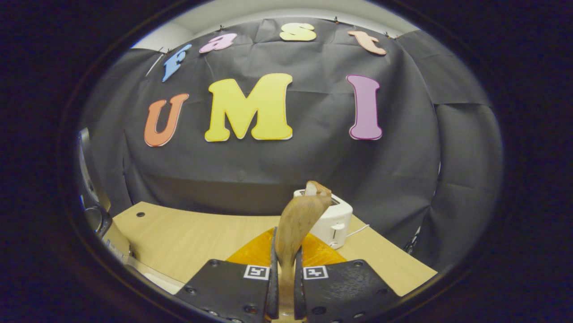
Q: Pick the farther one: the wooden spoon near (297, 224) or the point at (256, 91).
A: the point at (256, 91)
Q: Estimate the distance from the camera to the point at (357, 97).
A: about 47.1 centimeters
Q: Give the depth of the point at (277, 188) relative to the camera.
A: about 56.6 centimeters
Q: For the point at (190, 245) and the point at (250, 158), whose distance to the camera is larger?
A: the point at (250, 158)
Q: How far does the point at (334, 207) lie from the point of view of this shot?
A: about 35.1 centimeters
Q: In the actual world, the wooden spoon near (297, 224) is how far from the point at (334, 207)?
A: about 29.0 centimeters
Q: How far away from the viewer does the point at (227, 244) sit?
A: about 37.8 centimeters
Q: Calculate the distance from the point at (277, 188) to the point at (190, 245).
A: about 39.8 centimeters
